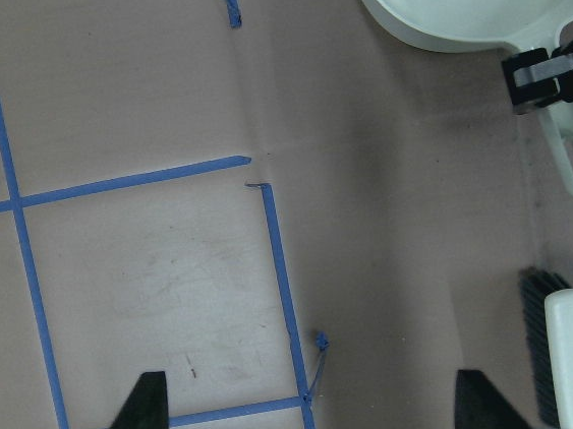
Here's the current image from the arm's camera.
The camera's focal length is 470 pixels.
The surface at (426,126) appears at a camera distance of 437 millimetres.
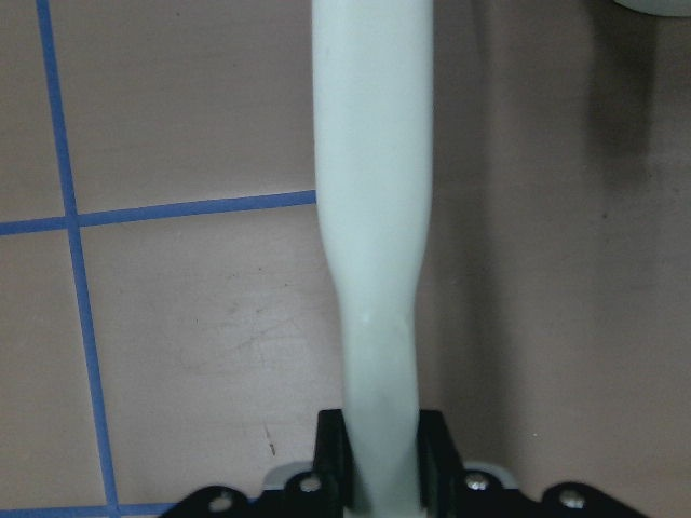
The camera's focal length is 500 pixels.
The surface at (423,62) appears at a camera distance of 138 millimetres.
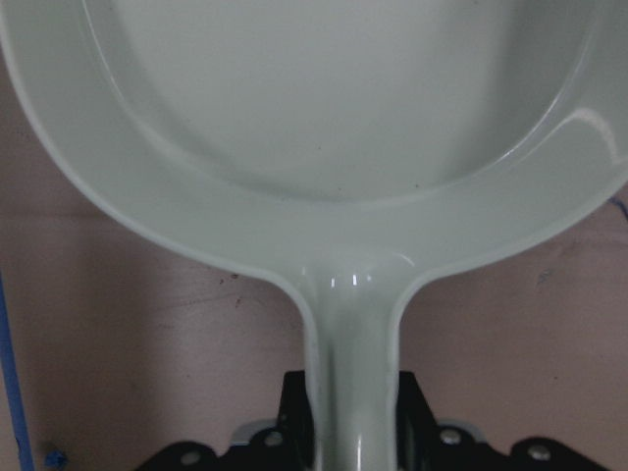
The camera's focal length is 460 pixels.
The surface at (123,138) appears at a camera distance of 166 millimetres.
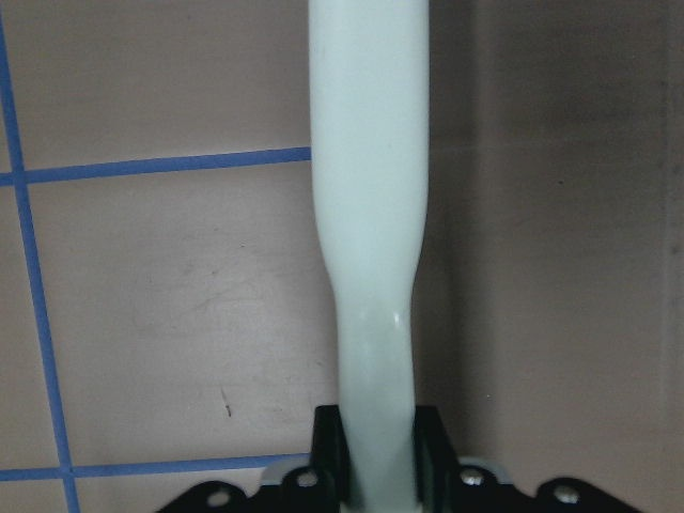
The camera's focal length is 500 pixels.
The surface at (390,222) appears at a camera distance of 143 millimetres.
